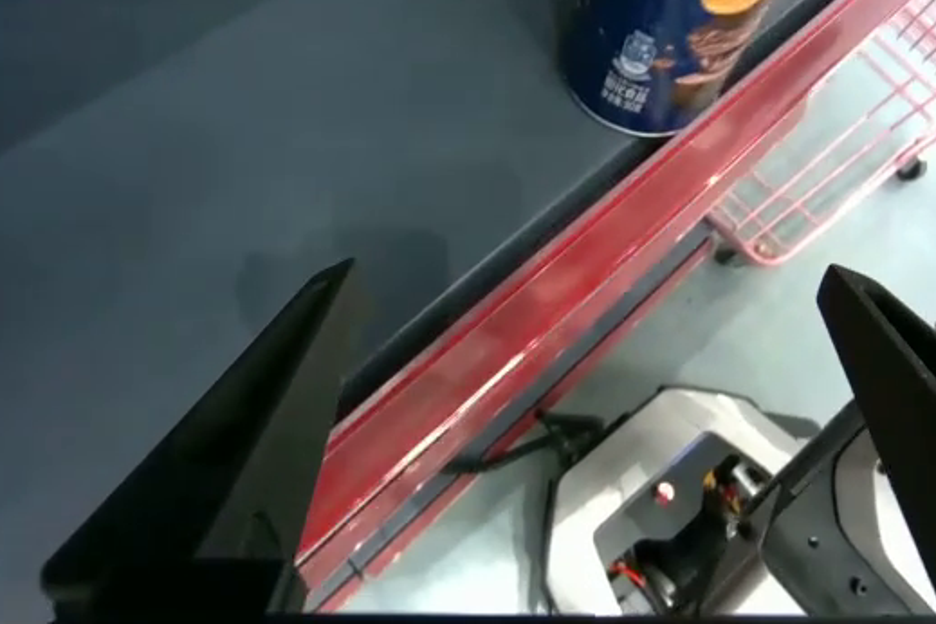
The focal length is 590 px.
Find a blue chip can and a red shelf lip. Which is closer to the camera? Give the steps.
Blue chip can: at (662, 29), depth ≈ 18.1 cm
Red shelf lip: at (421, 417), depth ≈ 20.6 cm
Compare the depths: 18.1 < 20.6
Answer: blue chip can
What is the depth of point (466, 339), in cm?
20.5
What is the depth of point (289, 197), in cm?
20.9
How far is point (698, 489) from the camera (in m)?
0.946
